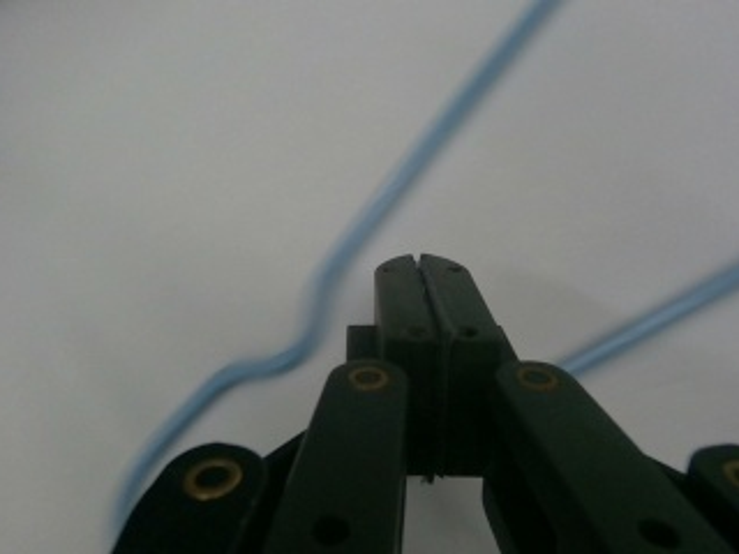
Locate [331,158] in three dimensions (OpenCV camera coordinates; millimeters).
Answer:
(-11, -35, 148)

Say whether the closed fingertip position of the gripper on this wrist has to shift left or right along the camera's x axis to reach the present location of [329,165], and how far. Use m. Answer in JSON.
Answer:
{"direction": "left", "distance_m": 0.021}

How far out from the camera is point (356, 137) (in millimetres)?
148

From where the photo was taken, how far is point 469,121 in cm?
14.1

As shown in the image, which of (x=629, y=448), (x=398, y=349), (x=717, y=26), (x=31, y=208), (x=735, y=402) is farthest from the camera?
(x=31, y=208)

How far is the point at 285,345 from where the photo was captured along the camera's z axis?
0.135m

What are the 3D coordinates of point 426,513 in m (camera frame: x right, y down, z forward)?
(0.013, 0.055, 0.117)

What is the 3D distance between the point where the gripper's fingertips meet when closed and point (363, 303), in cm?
2.4

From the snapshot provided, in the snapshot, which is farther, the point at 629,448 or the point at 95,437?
the point at 95,437

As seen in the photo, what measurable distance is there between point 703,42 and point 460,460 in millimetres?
130

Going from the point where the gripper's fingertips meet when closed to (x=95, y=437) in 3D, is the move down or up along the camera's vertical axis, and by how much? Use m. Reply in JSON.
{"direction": "down", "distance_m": 0.039}

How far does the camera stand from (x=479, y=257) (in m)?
0.130

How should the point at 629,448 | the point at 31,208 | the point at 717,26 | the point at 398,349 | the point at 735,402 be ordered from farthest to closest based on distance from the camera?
the point at 31,208
the point at 717,26
the point at 735,402
the point at 398,349
the point at 629,448

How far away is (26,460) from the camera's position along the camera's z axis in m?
0.143

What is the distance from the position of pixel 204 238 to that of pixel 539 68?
0.109 meters

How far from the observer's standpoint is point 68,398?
0.478 ft

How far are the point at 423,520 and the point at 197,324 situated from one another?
3.14 inches

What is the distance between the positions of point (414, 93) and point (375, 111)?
0.013m

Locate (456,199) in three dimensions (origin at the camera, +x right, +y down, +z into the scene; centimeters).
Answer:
(2.3, -2.1, 13.6)

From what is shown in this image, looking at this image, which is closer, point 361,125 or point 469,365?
point 469,365

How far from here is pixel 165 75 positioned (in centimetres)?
17.0

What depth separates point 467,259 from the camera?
0.430 ft

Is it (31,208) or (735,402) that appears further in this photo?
(31,208)

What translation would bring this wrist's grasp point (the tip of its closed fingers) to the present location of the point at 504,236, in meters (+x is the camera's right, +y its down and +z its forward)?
(0.026, -0.017, 0.018)

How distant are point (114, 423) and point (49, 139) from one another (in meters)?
0.103

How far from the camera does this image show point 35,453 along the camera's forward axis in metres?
0.143
